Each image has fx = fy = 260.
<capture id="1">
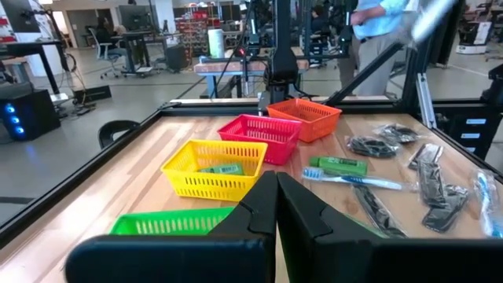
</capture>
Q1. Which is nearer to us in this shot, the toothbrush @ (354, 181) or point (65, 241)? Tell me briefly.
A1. Point (65, 241) is closest.

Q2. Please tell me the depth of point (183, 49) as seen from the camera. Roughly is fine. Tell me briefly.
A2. I'd estimate 435 centimetres.

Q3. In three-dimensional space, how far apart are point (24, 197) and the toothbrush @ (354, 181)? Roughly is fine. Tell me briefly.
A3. Straight line: 243 centimetres.

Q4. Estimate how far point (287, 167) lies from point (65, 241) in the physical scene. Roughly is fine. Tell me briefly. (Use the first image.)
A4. Roughly 36 centimetres in a straight line.

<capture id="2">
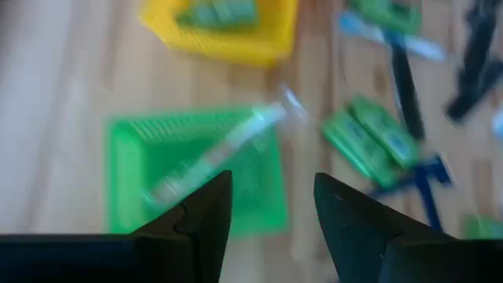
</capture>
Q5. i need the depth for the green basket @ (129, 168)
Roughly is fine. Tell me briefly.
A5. Around 23 centimetres.

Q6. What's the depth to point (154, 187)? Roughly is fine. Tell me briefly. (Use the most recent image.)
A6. It's about 26 centimetres away.

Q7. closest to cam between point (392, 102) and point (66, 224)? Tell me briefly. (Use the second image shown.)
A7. Point (66, 224) is the nearer one.

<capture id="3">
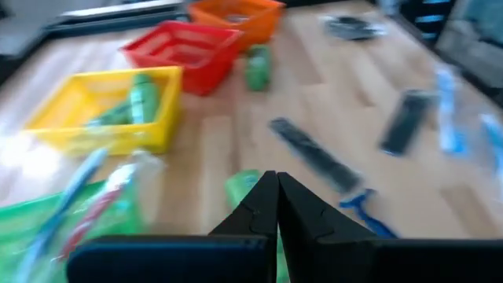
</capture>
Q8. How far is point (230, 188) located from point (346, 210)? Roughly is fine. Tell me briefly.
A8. Just about 11 centimetres.

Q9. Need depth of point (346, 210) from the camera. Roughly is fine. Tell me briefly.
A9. Roughly 23 centimetres from the viewpoint.

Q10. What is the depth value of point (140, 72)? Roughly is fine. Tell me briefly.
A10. Around 33 centimetres.

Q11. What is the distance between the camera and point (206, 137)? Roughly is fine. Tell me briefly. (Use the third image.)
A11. About 31 centimetres from the camera.

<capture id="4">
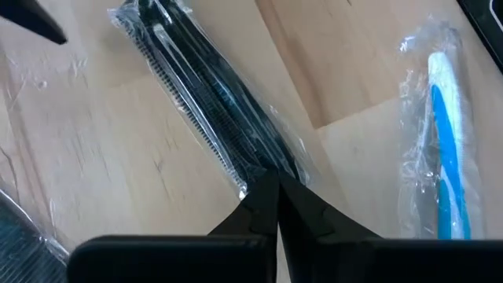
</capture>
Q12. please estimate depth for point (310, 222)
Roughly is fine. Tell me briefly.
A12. It's 6 centimetres away.

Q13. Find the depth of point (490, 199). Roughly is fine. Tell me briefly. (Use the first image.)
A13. The depth is 36 centimetres.

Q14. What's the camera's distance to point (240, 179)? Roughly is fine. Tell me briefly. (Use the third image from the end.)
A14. Roughly 26 centimetres from the viewpoint.

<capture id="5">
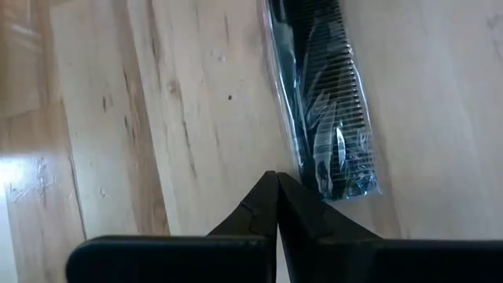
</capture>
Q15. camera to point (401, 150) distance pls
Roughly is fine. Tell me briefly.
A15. About 9 centimetres.

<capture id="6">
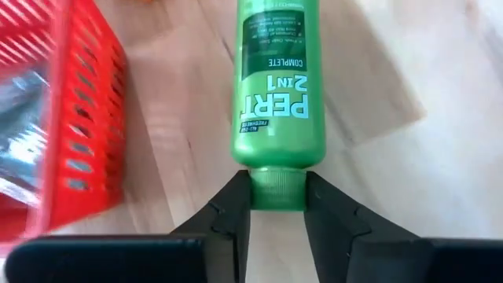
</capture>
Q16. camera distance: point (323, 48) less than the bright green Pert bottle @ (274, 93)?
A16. no

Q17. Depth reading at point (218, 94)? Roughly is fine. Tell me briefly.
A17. About 12 centimetres.

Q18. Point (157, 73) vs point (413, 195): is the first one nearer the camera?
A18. no

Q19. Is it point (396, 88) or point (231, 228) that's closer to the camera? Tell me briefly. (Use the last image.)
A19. Point (231, 228) is closer to the camera.

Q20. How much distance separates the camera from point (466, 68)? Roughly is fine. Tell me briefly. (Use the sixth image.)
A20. Looks like 11 centimetres.

